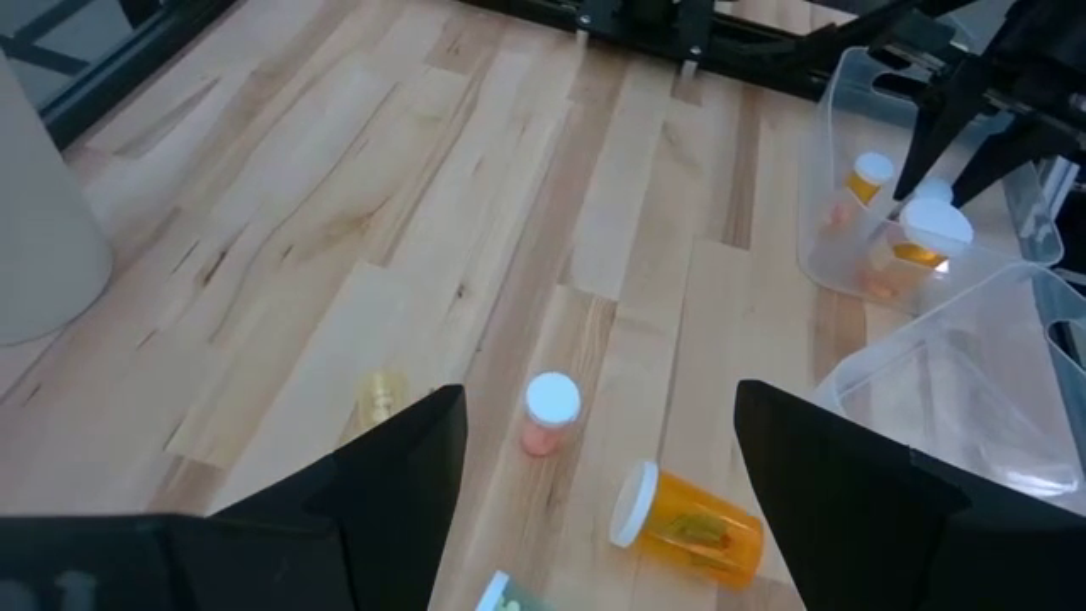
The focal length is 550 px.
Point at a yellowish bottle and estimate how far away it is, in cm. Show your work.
Position in the image: (672, 520)
Opposite edges: (676, 563), (702, 492)
Size in the image = sqrt((702 - 676)^2 + (563 - 492)^2) = 76 px
True size ≈ 3.9 cm
Distance from the camera = focal length * true size / size in the image = 550 * 3.9 / 76 = 28.2 cm
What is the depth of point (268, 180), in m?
0.40
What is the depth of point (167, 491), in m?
0.28
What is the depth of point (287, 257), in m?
0.36
